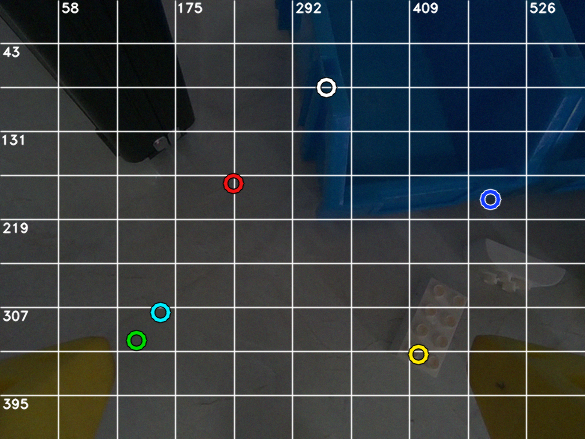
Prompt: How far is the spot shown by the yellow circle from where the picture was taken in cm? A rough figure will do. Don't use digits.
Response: Twenty-five centimetres

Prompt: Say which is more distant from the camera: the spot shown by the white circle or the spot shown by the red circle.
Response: The spot shown by the red circle

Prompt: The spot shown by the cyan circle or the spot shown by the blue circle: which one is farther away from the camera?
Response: The spot shown by the blue circle

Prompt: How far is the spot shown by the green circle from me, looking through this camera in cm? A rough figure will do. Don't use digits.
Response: Twenty-six centimetres

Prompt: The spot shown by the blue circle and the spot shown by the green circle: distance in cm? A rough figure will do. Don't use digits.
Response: Thirty-one centimetres

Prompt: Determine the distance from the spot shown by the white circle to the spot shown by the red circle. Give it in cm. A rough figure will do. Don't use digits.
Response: Thirteen centimetres

